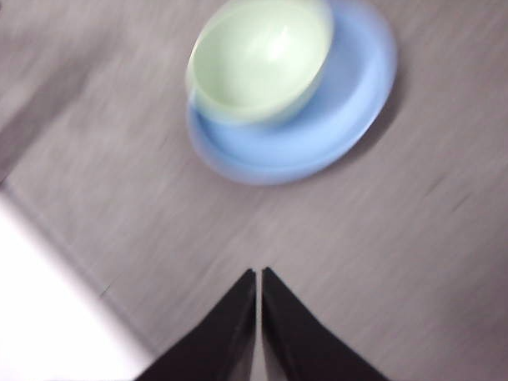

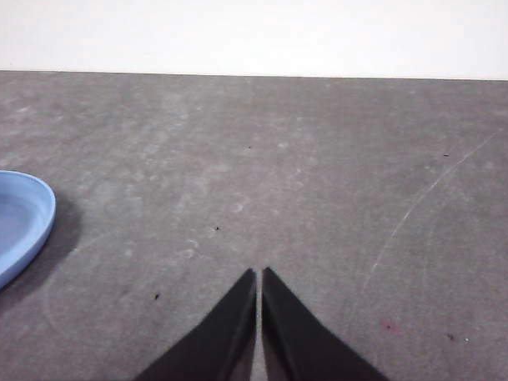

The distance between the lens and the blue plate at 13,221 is 34.3 centimetres.
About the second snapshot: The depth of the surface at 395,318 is 24.9 centimetres.
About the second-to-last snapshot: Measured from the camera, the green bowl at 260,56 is 41.5 centimetres away.
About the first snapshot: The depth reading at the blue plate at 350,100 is 37.0 centimetres.
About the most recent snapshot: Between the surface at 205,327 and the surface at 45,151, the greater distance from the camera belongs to the surface at 45,151.
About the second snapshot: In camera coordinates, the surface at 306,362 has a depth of 7.2 centimetres.
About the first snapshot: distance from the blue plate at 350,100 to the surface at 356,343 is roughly 22.2 centimetres
